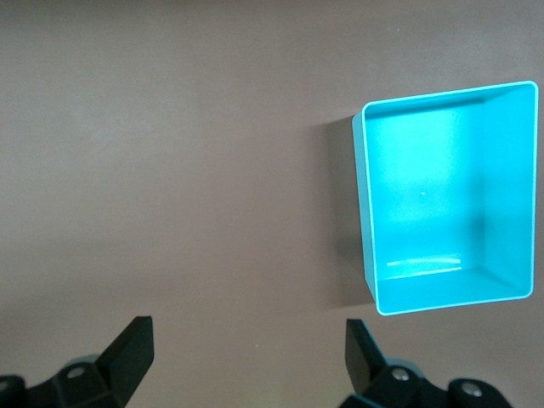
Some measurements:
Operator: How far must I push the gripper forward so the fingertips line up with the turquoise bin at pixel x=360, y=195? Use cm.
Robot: 39.7
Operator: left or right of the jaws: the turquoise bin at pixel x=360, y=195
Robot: right
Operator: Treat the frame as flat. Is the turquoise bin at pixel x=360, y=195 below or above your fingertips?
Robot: above
